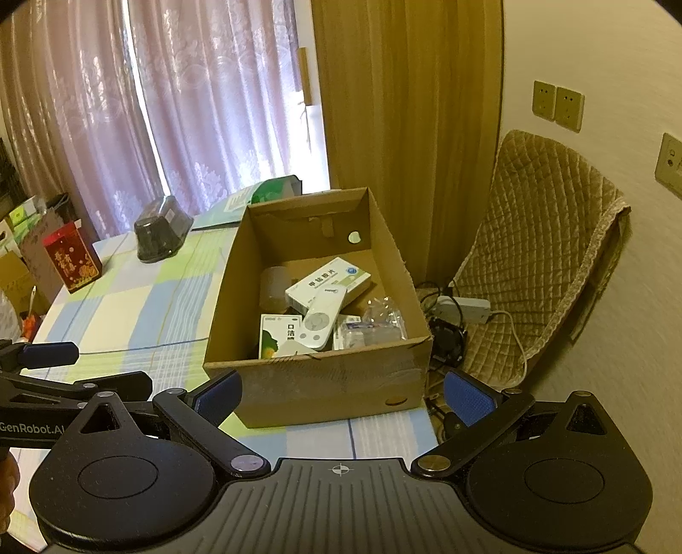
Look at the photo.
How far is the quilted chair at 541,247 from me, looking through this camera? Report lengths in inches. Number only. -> 23.5
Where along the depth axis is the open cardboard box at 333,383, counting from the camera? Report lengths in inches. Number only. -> 11.6
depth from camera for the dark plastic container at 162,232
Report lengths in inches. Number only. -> 25.1
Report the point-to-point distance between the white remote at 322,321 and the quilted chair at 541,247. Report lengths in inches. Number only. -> 20.7
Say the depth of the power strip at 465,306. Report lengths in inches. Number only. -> 32.3
